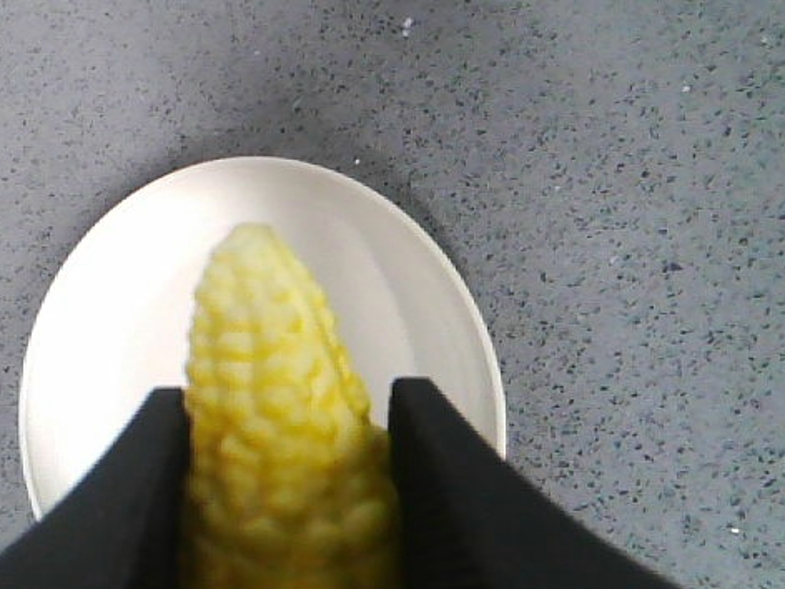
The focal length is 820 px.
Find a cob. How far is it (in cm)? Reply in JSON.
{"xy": [291, 524], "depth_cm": 9.2}
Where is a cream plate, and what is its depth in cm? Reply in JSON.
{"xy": [110, 331], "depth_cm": 35.1}
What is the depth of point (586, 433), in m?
0.294
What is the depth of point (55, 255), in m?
0.378
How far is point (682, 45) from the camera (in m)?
0.297
